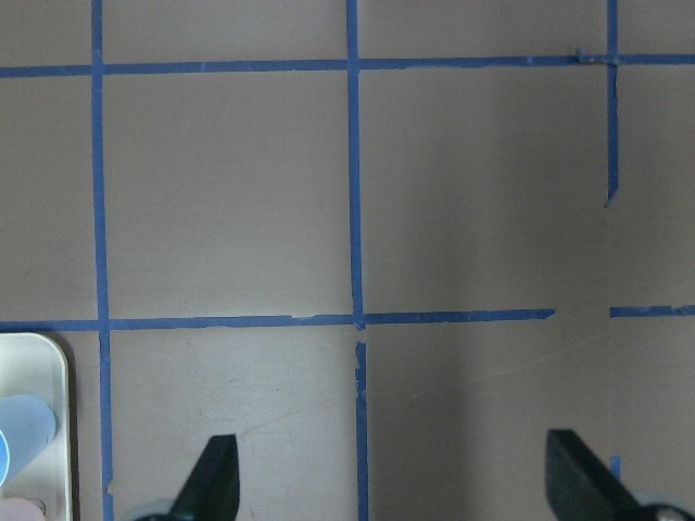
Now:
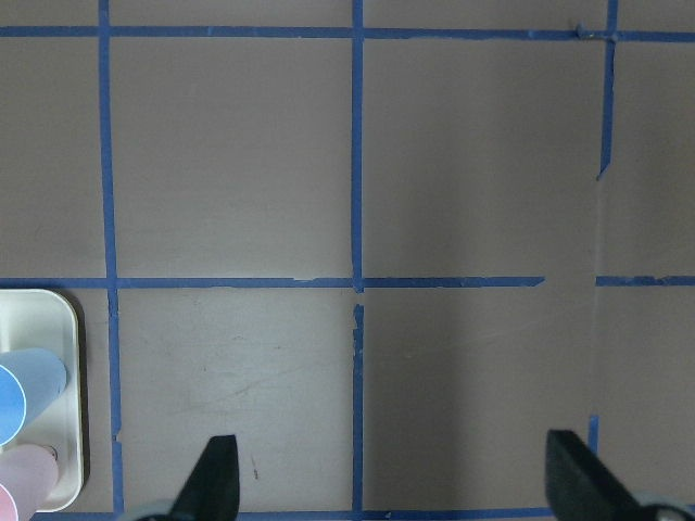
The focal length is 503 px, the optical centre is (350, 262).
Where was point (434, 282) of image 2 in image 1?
[440, 317]
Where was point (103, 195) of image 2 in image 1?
[95, 235]
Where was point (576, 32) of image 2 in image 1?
[576, 57]
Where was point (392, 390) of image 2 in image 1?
[398, 433]
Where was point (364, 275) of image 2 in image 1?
[365, 311]
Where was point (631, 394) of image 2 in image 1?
[654, 432]
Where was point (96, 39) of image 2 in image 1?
[89, 78]
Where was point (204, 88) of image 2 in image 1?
[198, 124]
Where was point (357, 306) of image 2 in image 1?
[359, 344]
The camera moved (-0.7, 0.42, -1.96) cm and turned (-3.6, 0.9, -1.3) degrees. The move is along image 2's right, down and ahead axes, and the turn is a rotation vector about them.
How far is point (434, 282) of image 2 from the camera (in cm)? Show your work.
In image 1: (440, 317)
Lens distortion: small
Without the rotation = (440, 317) rotated by (3.6, -0.9, 1.3) degrees = (431, 287)
Parallax in y = 287 − 282 = 5 px, too small to triangulate
Depth ≈ 49.8 cm
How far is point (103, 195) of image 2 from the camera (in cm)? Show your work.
In image 1: (95, 235)
Lens distortion: small
Without the rotation = (95, 235) rotated by (3.6, -0.9, 1.3) degrees = (85, 197)
Parallax in x = 85 − 103 = -18 px
Pixels from centre = 85 − 350 = -265 px
Depth = (focal length × move right − pixels from centre × move ahead) ÷ parallax = (503 × (-0.7) − (-265) × (-1.96)) ÷ (-18) = (-352.1 − 519.4) ÷ (-18) = -871.5 ÷ (-18) = 48.4 cm
